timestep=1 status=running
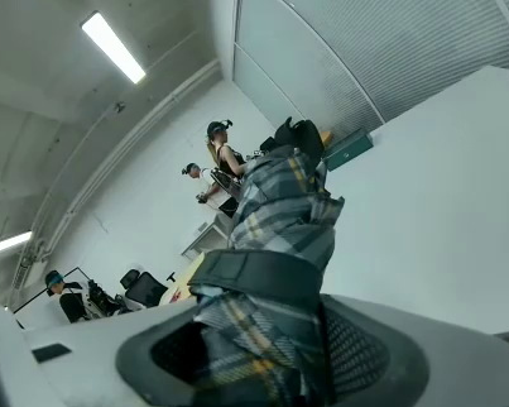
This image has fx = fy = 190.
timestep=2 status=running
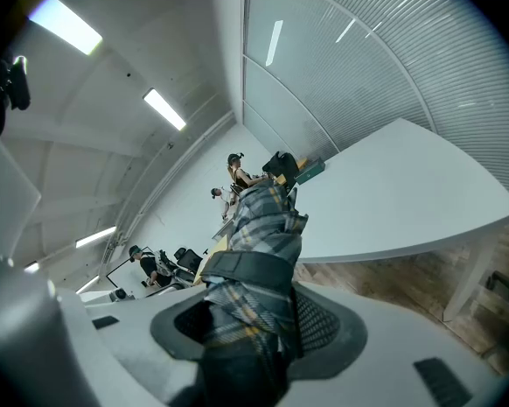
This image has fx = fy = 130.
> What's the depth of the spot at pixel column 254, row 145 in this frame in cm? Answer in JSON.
{"answer_cm": 333}
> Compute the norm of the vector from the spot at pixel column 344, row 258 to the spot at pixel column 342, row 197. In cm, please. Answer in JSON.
{"answer_cm": 28}
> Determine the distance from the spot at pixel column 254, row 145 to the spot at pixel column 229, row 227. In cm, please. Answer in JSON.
{"answer_cm": 225}
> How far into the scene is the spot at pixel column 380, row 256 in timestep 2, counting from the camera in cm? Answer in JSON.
{"answer_cm": 21}
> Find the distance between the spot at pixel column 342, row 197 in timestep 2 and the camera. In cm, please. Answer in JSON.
{"answer_cm": 47}
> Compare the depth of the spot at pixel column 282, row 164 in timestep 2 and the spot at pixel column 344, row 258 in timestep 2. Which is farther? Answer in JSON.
{"answer": "spot at pixel column 282, row 164 in timestep 2"}
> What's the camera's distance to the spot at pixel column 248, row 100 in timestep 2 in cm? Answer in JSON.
{"answer_cm": 207}
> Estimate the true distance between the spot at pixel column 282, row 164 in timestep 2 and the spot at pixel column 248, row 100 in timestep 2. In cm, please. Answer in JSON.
{"answer_cm": 164}
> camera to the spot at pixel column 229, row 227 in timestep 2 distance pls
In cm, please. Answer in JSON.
{"answer_cm": 350}
